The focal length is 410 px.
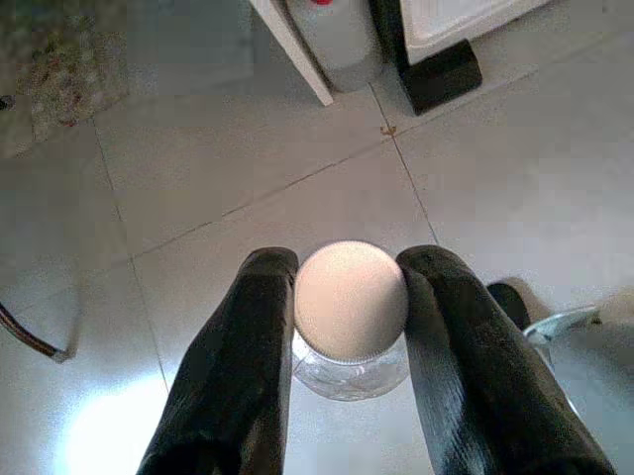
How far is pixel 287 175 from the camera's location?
0.73m

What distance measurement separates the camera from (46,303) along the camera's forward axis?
0.89m

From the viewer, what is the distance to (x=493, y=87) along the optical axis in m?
0.64

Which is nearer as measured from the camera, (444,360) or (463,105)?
(444,360)

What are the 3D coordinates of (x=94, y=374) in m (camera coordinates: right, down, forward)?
(-0.466, 0.283, 0.834)

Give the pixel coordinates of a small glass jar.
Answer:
[352, 311]

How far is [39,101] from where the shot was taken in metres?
0.93

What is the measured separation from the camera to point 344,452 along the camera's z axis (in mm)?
667

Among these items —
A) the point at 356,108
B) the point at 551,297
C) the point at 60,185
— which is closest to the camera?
the point at 551,297

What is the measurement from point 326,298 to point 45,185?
1050 mm

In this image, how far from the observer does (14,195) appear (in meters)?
0.95

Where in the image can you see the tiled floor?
(495, 178)

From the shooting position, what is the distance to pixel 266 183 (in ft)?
2.43

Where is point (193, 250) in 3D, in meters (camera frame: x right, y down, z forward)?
(-0.243, 0.024, 0.781)

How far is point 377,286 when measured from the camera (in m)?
0.09

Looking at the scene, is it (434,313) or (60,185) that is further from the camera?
(60,185)

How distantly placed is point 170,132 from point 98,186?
21.0cm

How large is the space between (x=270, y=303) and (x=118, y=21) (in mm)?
1032

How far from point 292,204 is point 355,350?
64.5cm
